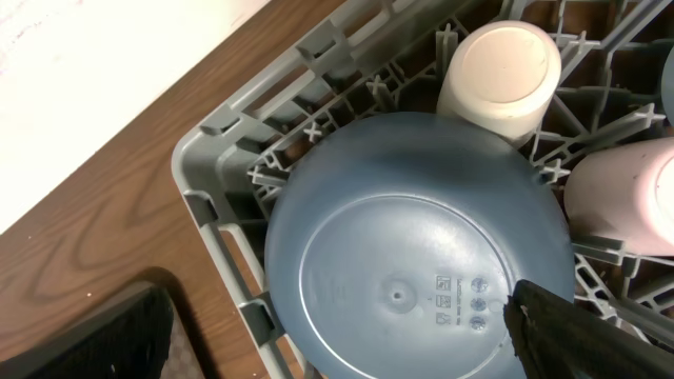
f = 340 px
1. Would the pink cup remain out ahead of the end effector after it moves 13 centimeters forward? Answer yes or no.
no
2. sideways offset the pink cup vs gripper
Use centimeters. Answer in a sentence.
The arm's lateral step to align the jaws with the pink cup is 15.1 centimeters to the right.
